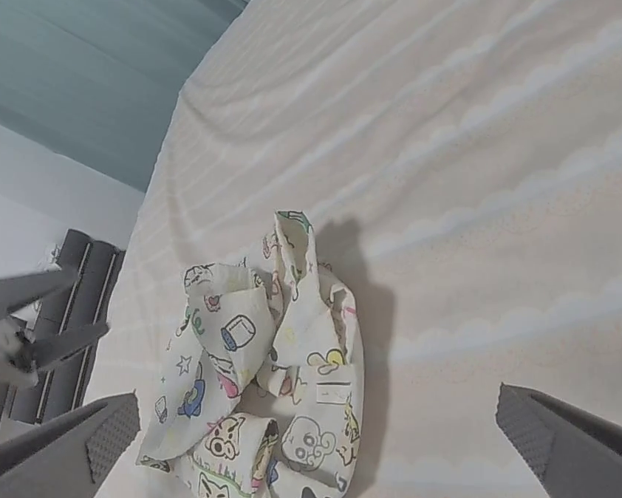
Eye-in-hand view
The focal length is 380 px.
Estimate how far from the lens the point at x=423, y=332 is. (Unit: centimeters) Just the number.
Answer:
24.1
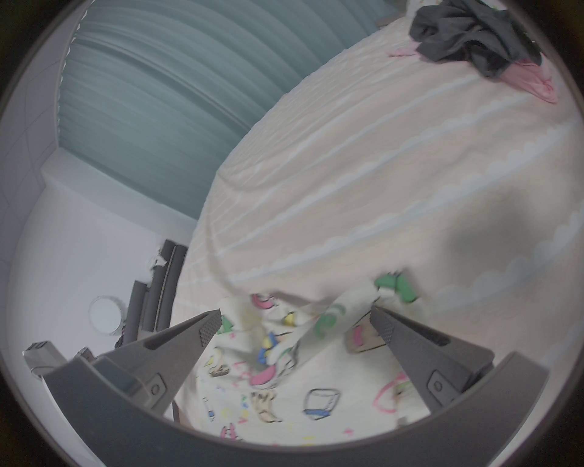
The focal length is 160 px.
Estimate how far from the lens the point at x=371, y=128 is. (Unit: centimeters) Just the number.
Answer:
18.3
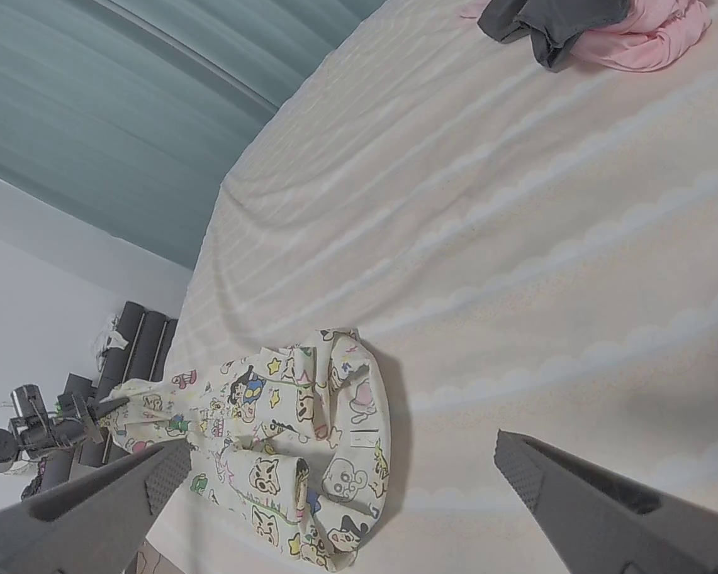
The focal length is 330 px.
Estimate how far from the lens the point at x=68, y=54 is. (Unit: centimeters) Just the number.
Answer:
99.4
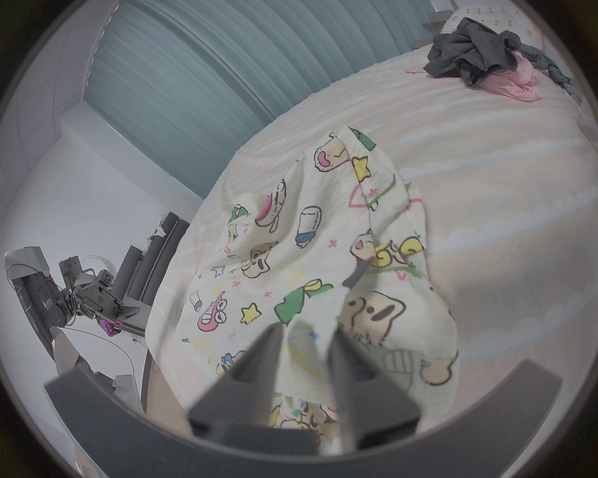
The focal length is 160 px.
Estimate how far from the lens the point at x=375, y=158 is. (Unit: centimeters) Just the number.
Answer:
10.9
